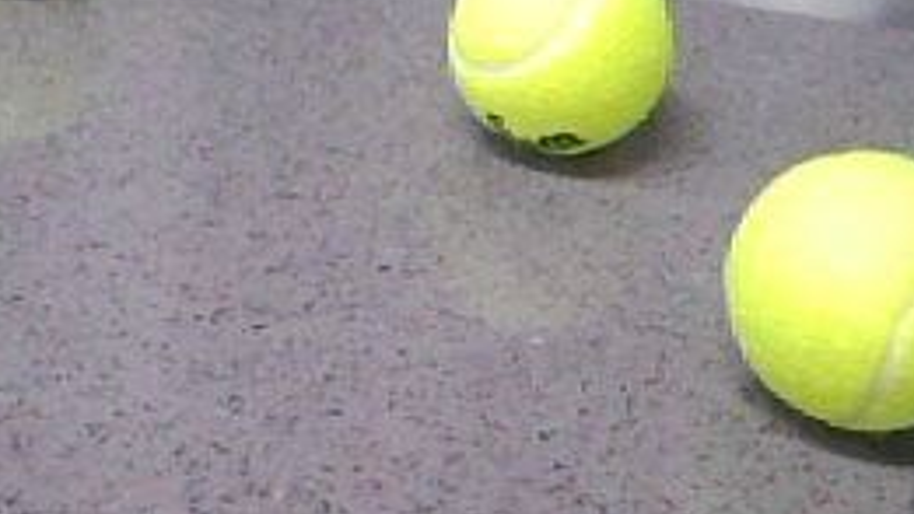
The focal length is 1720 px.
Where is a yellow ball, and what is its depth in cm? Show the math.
Position in the image: (866, 270)
Edge pixels: (844, 152), (900, 430)
Apparent size = √((900 - 844)² + (430 - 152)²) = 284 px
Actual size ≈ 6.6 cm
Depth = focal length · actual size / apparent size = 1720 · 6.6 / 284 = 40.0 cm
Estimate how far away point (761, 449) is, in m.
0.414
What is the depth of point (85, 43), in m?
0.571
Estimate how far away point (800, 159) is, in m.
0.543
